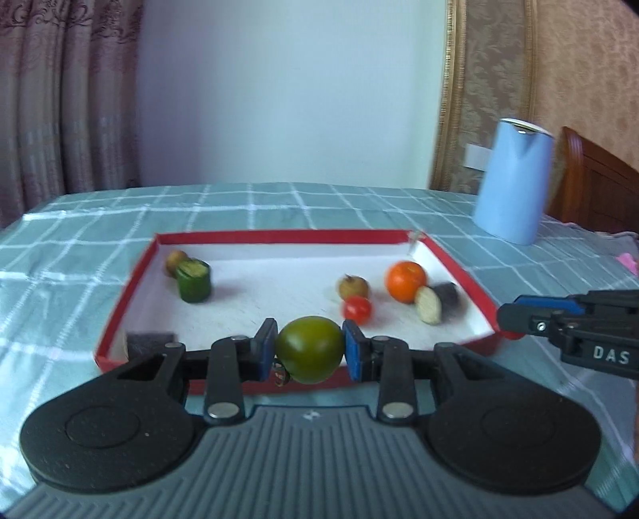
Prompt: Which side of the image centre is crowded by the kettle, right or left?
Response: right

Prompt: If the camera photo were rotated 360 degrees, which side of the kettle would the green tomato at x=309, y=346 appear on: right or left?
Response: left

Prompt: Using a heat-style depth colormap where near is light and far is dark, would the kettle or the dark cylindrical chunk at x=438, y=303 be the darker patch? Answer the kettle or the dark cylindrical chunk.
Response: the kettle

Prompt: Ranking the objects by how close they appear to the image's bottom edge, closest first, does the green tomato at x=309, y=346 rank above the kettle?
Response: yes

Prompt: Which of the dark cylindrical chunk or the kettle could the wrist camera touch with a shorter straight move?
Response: the dark cylindrical chunk

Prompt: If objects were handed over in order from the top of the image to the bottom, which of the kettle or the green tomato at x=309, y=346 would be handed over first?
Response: the kettle

